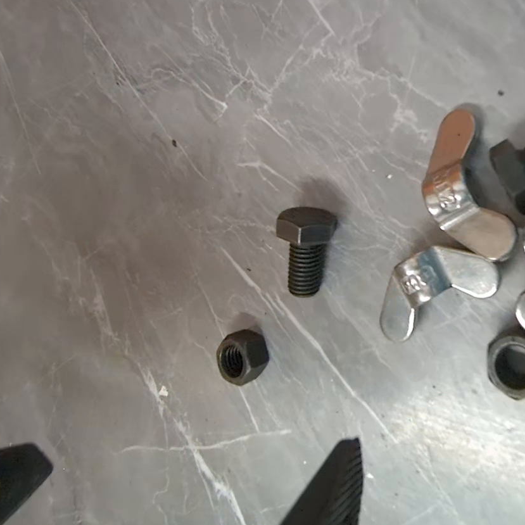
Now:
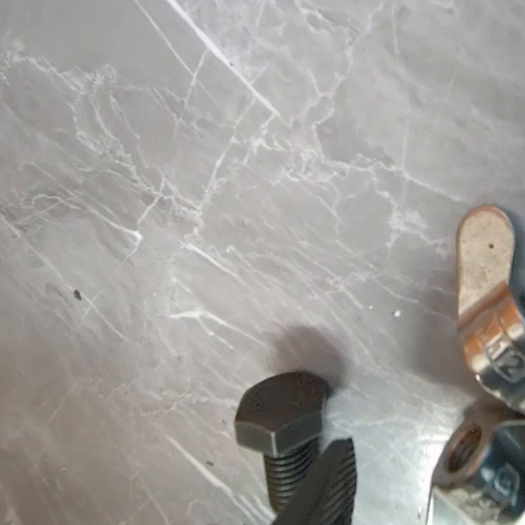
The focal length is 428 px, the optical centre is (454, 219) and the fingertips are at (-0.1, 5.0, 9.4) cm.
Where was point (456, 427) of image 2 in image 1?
[412, 251]
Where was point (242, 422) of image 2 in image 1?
[280, 222]
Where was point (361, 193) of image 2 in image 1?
[379, 93]
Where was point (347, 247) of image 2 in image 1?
[365, 129]
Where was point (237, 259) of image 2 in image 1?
[290, 129]
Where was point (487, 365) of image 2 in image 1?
[435, 201]
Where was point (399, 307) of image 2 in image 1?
[391, 172]
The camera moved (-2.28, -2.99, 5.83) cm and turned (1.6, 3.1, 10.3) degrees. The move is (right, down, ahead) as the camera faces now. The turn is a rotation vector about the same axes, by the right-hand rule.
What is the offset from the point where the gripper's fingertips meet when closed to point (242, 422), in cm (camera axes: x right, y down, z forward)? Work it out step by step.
Match in image 1: (280, 222)
Lens distortion: small
Without the rotation = (280, 222) rotated by (-1.6, -3.1, -10.3) degrees = (257, 268)
Shift in y = 268 − 422 = -154 px
Pixels from centre = 268 − 219 = 49 px
Depth = (focal length × move down − pixels from centre × move ahead) / shift = (428 × (-2.99) − 49 × 5.83) / (-154) = (-1279.72 − 285.67) / (-154) = -1565.39 / (-154) = 10.2 cm
Right of the camera ≈ -5.1 cm
Down from the camera ≈ 4.6 cm
From the fingertips = (right, down, depth) − fingertips = (-5.1, 4.6, 10.2) − (-0.1, 5.0, 9.4) = (-5.0, -0.4, 0.8) cm
Between the fingers? maybe
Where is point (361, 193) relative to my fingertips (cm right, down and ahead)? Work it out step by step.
Match in image 1: (379, 93)
Lens distortion: small, but non-square pixels can throw off triangulation
Depth by eye ≈ 11.7 cm
Right of the camera = (x − centre x) × depth / focal length = (361 − 454) × 11.7 / 428 = -2.5 cm
Down from the camera = (y − centre y) × depth / focal length = (193 − 219) × 11.7 / 428 = -0.7 cm
From the fingertips = (right, down, depth) − fingertips = (-2.5, -0.7, 11.7) − (-0.1, 5.0, 9.4) = (-2.4, -5.7, 2.3) cm
Between the fingers? no
